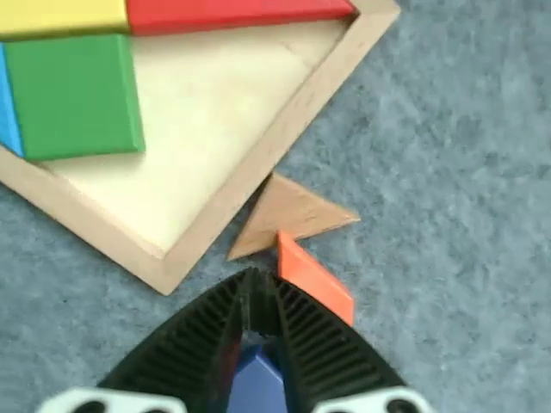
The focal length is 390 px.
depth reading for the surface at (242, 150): 13.3 cm
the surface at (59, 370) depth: 14.1 cm
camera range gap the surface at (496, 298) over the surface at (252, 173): 2.3 cm
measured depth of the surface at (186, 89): 12.9 cm
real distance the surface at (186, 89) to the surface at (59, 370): 11.1 cm
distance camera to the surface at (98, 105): 12.1 cm
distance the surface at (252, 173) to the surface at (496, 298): 10.6 cm
